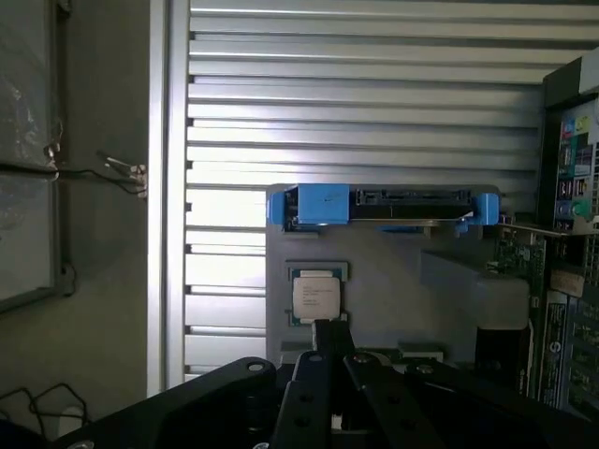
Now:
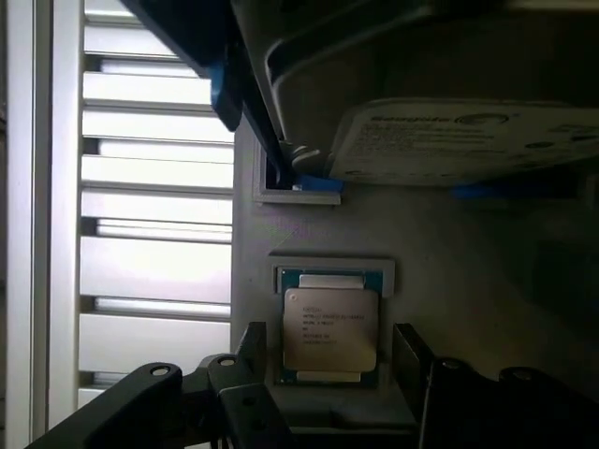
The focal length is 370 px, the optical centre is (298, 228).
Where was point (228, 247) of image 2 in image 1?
[263, 258]
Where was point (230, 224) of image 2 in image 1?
[264, 245]
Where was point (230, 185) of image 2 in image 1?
[263, 226]
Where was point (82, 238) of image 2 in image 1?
[186, 255]
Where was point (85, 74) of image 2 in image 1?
[187, 170]
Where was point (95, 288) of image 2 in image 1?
[193, 281]
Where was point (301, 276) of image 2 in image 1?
[301, 271]
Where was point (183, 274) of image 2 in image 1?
[240, 272]
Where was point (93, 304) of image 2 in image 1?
[191, 290]
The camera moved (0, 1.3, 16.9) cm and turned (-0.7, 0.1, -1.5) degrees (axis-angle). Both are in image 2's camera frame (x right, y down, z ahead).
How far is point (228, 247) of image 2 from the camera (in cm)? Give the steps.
Match in image 1: (263, 258)
Lens distortion: small
Without the rotation = (263, 258) rotated by (0.7, -0.1, 1.5) degrees = (262, 253)
Disparity in x = 262 - 228 = 34 px
Pixels from centre = 262 - 298 = -36 px
Depth = (focal length * move right - pixels from centre * move ahead) / disparity = (370 * 0 - (-36) * 16.9) / 34 = (0 - (-608.4)) / 34 = 608.4 / 34 = 17.9 cm
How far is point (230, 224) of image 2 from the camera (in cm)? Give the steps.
Match in image 1: (264, 245)
Lens distortion: small
Without the rotation = (264, 245) rotated by (0.7, -0.1, 1.5) degrees = (263, 240)
Disparity in x = 263 - 230 = 33 px
Pixels from centre = 263 - 298 = -35 px
Depth = (focal length * move right - pixels from centre * move ahead) / disparity = (370 * 0 - (-35) * 16.9) / 33 = (0 - (-591.5)) / 33 = 591.5 / 33 = 17.9 cm
